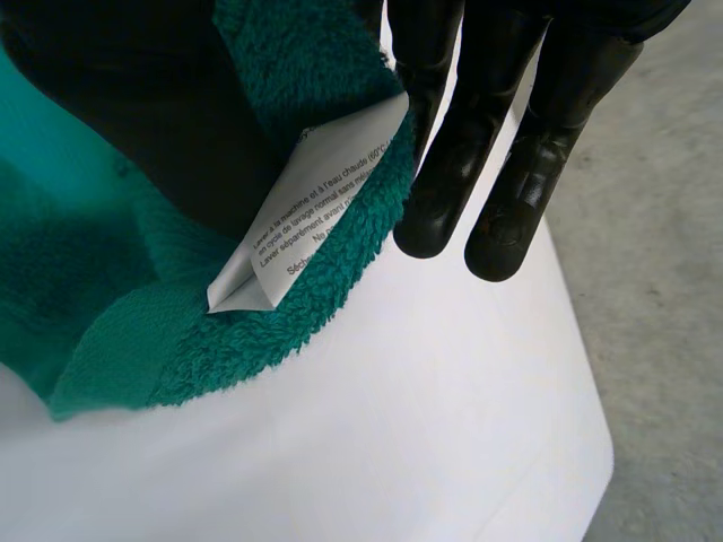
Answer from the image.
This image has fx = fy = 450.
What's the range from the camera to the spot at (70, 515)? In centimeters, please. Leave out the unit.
17.9
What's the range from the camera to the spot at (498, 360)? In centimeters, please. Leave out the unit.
46.0
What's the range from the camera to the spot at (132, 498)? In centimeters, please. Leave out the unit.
19.5
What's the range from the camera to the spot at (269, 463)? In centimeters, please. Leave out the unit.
24.5
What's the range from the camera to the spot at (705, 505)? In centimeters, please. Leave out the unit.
59.6
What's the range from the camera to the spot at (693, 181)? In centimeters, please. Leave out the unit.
54.6
